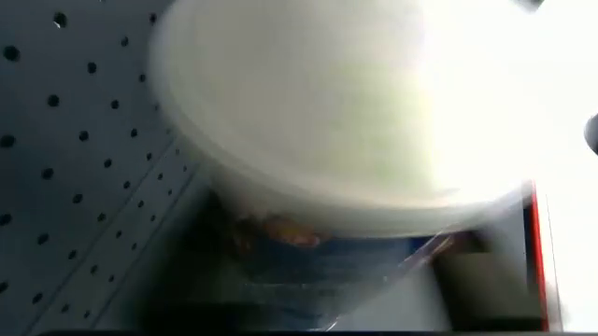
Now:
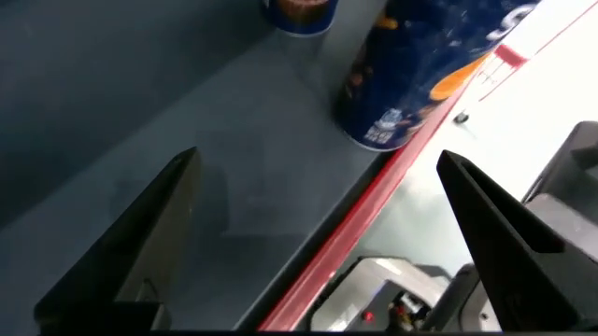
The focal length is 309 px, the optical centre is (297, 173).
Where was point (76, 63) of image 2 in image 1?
out of view
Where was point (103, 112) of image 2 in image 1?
out of view
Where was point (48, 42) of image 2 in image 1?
out of view
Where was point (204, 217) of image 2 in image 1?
out of view
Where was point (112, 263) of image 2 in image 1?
on the gripper
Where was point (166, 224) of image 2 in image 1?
on the gripper
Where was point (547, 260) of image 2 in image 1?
on the gripper
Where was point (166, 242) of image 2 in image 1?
on the gripper
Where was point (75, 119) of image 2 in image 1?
out of view
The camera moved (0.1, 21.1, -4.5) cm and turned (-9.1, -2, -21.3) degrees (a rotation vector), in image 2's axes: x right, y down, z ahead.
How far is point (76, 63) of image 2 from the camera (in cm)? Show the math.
Match in image 1: out of view, so can't triangulate
Depth ≈ 22.7 cm
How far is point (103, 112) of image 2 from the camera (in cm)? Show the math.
Match in image 1: out of view, so can't triangulate
Depth ≈ 21.4 cm
